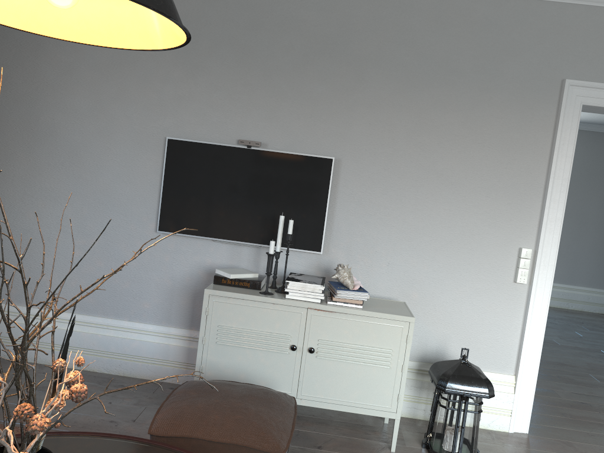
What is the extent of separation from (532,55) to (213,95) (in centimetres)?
197

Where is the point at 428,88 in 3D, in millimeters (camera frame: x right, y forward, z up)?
(776, 3206, 823)

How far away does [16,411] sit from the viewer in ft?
3.03

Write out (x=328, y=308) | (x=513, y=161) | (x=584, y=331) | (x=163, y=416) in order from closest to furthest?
(x=163, y=416)
(x=328, y=308)
(x=513, y=161)
(x=584, y=331)

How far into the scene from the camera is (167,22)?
114 cm

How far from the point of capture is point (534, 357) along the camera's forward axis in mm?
3272

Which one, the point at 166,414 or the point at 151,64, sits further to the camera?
the point at 151,64

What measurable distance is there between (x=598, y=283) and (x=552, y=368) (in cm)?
375

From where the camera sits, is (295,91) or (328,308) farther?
(295,91)

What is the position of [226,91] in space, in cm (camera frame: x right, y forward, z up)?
(-47, 328, 83)

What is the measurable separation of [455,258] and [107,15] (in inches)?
102

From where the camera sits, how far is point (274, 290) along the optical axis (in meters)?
3.04

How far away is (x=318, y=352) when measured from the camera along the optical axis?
2831mm

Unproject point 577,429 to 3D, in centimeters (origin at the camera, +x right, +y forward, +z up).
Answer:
(182, 346, -137)

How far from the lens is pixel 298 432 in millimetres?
2944

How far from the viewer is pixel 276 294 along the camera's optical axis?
2942 mm

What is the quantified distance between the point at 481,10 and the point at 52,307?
3304 millimetres

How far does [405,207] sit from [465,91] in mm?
792

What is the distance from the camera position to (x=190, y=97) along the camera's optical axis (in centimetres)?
330

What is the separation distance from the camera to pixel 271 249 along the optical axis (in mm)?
2901

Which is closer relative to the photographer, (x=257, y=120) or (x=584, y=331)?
(x=257, y=120)

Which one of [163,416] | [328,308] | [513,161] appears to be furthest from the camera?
[513,161]

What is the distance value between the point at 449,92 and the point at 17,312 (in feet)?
10.2
